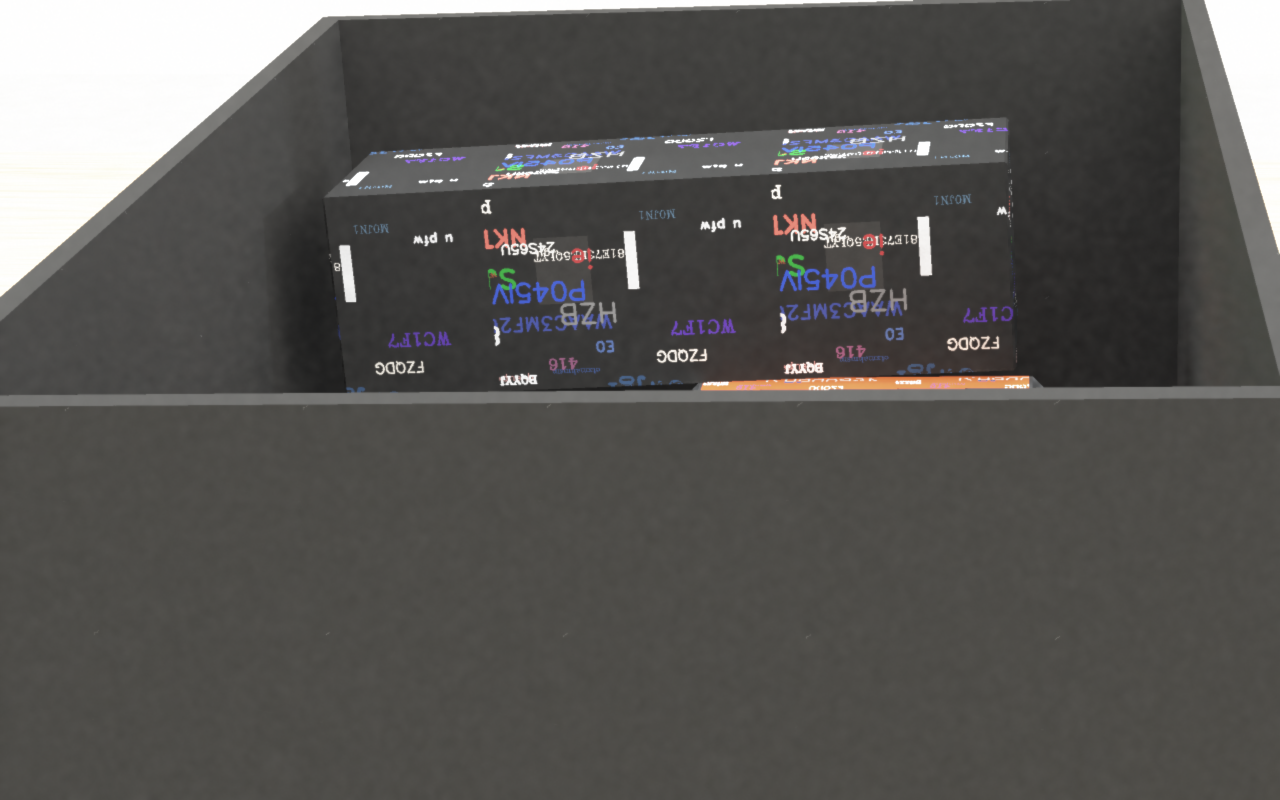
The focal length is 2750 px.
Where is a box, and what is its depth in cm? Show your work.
Location: (677, 259)
Edges: (331, 274), (1013, 243)
Apparent span = sqrt((1013 - 331)^2 + (274 - 243)^2) = 683 px
Actual span ≈ 21.1 cm
Depth = focal length * actual span / apparent span = 2750 * 21.1 / 683 = 85.0 cm
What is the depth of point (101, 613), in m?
0.59
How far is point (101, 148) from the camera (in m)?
5.05
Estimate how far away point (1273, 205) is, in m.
1.28
